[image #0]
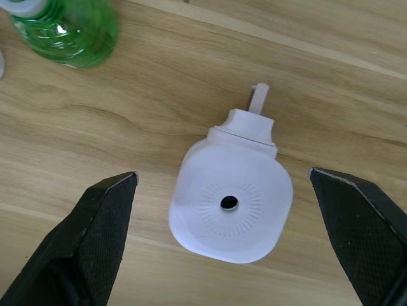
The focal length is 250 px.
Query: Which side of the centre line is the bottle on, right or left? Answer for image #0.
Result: left
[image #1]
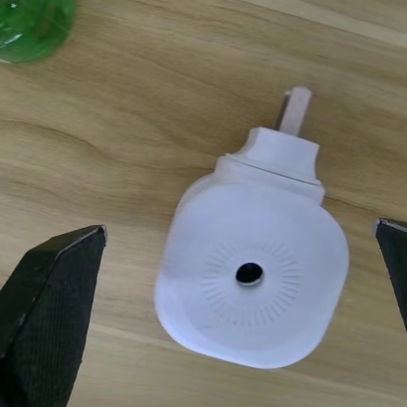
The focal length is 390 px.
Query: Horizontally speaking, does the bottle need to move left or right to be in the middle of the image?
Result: right
